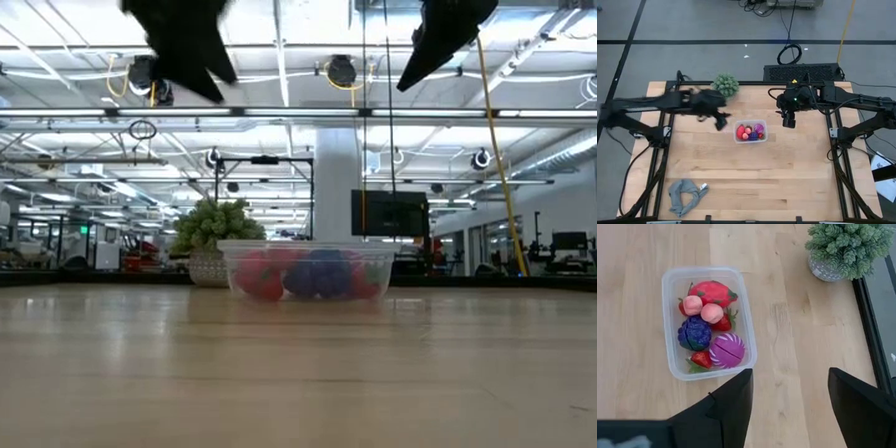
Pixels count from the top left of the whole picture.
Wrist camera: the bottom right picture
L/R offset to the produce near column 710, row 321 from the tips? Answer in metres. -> Left by 0.100 metres
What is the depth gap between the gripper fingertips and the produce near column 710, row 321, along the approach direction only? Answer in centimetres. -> Approx. 20.5 centimetres
